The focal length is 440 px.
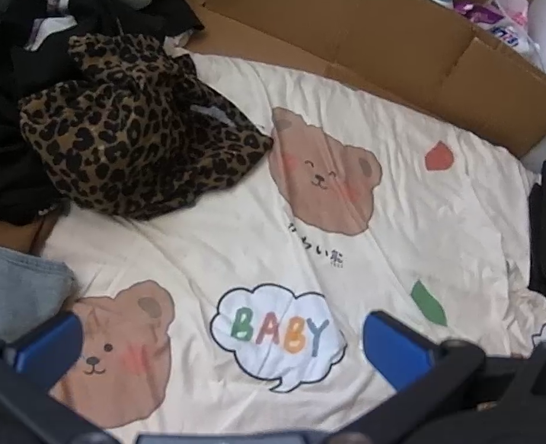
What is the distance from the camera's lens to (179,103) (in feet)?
1.732

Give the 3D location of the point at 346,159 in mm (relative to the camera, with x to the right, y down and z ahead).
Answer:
(109, -91, 642)

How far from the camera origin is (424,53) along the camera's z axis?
2.163ft

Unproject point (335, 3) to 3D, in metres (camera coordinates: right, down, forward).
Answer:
(0.111, -0.355, 0.664)

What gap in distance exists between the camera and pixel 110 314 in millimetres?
474

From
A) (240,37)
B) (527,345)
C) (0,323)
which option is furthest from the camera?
(240,37)

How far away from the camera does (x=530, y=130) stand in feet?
2.147

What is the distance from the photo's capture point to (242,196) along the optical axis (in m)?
0.575

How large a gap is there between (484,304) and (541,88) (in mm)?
342

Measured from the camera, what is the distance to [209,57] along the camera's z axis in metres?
0.675

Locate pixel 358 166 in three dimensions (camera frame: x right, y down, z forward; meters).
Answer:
(0.126, -0.080, 0.641)

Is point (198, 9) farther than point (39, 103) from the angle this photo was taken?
Yes

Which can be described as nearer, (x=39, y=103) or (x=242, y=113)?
(x=39, y=103)

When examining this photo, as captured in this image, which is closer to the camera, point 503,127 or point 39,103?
point 39,103

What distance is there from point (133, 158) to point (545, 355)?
44.8cm

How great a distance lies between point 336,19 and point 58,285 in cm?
59.1

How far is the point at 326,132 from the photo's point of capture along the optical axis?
0.656 meters

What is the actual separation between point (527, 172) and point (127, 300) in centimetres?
69.2

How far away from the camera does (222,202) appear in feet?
1.856

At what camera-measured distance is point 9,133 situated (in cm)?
44.2

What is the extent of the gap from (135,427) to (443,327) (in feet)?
1.324

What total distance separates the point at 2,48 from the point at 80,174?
0.217 meters

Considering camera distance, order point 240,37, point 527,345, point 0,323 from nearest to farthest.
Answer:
1. point 0,323
2. point 527,345
3. point 240,37
